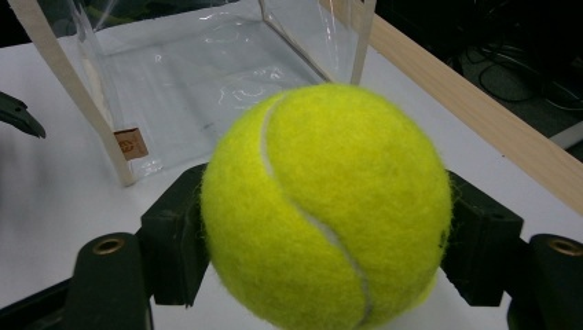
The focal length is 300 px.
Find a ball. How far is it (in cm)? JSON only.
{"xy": [323, 206], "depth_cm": 5.8}
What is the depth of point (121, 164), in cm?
23.9
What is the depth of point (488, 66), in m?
1.494
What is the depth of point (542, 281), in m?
0.057
